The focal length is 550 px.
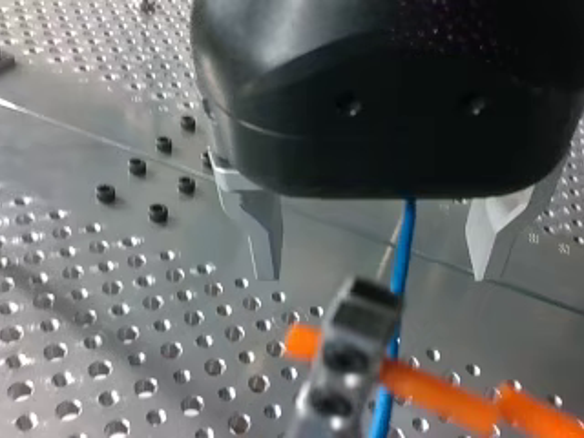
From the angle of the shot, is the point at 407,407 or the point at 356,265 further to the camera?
the point at 356,265

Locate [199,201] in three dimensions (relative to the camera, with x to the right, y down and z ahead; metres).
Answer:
(-0.052, -0.010, 0.320)

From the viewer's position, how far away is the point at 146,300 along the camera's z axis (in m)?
0.261

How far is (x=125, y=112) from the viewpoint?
378mm

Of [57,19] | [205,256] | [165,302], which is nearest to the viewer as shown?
[165,302]

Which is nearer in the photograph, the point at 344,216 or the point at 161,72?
the point at 344,216

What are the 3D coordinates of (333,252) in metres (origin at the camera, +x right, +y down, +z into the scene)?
(0.023, 0.019, 0.307)

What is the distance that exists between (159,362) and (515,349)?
0.173 meters

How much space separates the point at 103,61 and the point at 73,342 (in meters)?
0.256

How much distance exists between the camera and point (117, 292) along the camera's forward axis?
0.261 meters

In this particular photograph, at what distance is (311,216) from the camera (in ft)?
1.077

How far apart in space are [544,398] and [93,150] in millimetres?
280

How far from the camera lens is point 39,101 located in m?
0.370

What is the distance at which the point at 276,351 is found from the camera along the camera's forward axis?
253mm

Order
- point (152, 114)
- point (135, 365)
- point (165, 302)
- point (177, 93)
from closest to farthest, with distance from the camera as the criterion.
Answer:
point (135, 365) < point (165, 302) < point (152, 114) < point (177, 93)

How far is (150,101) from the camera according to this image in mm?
394

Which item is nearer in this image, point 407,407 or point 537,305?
point 407,407

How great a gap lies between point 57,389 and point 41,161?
15.2cm

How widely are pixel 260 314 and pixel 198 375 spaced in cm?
4.4

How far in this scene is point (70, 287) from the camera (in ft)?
0.847

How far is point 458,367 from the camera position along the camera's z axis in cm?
25.9

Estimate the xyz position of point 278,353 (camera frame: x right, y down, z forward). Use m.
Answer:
(-0.006, 0.060, 0.249)
